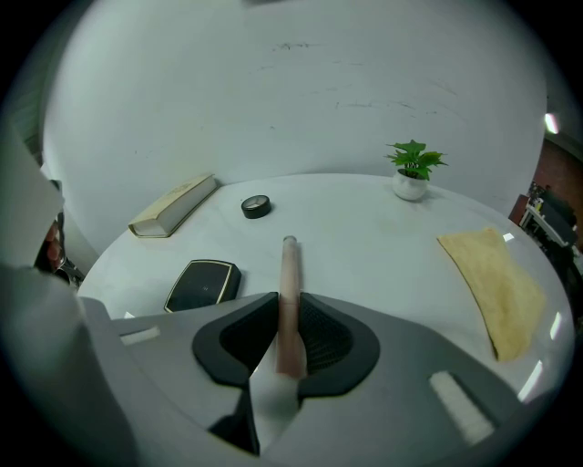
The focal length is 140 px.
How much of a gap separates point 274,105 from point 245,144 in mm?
120

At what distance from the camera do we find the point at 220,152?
0.32 metres

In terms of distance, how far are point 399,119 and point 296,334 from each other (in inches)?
18.74

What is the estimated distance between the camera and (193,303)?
96mm

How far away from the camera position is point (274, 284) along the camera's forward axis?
12.8cm

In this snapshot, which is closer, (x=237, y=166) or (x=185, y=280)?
(x=185, y=280)

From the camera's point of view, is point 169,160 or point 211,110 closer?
point 211,110

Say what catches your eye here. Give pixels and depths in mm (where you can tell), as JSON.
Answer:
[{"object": "slim pink makeup tube", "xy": [288, 291], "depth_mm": 113}, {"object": "yellow cloth", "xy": [498, 284]}, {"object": "small round eyeshadow pot", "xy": [256, 206], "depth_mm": 212}, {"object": "small green plant", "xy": [414, 170], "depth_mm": 153}, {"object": "tan book", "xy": [173, 206], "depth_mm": 229}, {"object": "black square compact", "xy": [203, 284], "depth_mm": 111}]

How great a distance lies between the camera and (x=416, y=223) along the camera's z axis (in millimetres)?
157

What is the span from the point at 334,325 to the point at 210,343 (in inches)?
2.44

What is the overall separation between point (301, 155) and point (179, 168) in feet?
1.25

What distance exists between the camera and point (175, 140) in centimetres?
28.8

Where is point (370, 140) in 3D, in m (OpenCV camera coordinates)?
(0.199, -0.225, 0.289)

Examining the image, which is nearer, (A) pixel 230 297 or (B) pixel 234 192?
(A) pixel 230 297

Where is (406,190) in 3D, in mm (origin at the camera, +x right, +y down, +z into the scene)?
(189, -65, 185)

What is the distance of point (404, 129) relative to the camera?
254 mm

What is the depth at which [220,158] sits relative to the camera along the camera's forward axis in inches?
13.11

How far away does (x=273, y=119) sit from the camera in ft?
0.90
